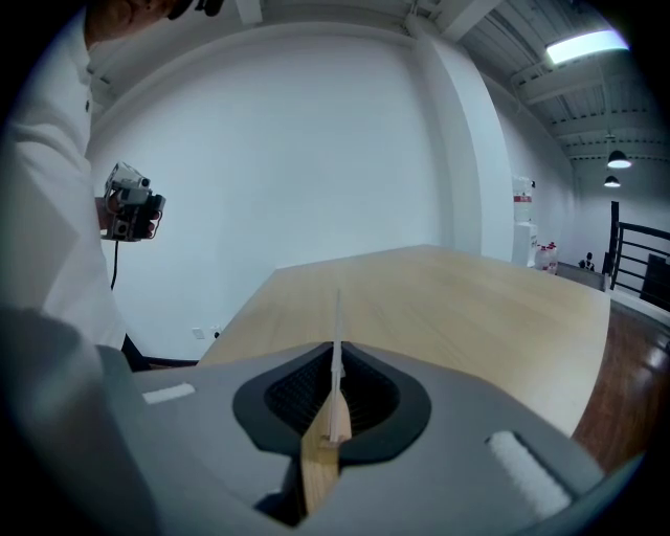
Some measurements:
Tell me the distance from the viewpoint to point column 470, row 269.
475 millimetres
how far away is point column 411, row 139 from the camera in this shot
839 millimetres
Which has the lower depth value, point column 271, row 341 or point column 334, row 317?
Point column 271, row 341
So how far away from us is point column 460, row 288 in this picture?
372 millimetres
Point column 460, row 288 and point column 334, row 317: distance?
352 millimetres
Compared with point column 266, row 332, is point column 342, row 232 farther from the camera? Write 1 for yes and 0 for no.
1
